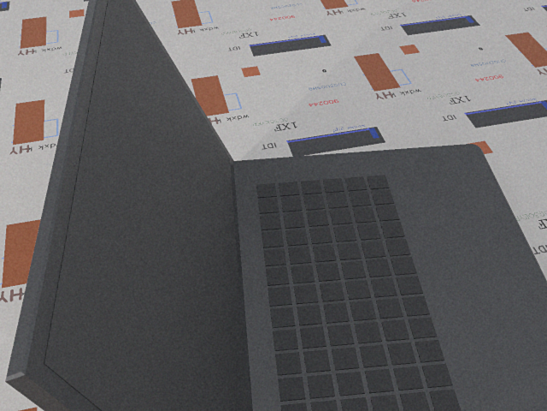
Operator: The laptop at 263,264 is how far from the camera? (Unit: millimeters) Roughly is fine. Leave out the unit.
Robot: 519
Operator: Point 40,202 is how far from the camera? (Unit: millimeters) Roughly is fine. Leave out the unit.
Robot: 591
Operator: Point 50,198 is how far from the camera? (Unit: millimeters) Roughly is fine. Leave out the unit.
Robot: 296
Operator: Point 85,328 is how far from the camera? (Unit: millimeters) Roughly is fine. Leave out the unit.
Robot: 276
